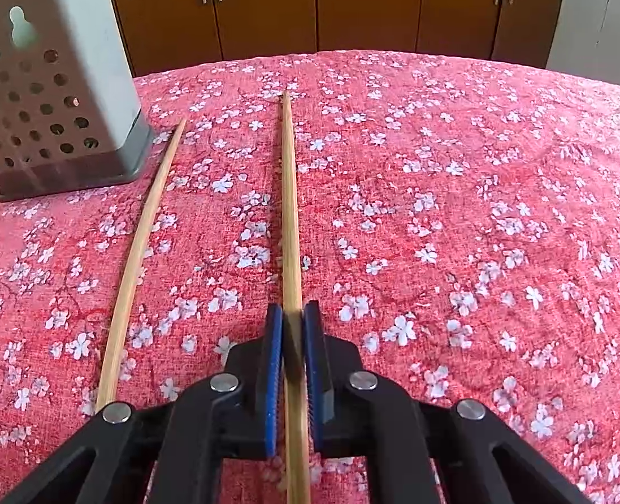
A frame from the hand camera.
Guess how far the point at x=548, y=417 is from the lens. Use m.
0.101 m.
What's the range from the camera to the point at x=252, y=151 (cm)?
19.7 cm.
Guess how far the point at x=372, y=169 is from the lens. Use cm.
18.5 cm.
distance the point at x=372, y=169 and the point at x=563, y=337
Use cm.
13.1 cm.
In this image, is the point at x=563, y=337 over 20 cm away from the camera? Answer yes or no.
No.
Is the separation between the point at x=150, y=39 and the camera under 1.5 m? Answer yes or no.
Yes.
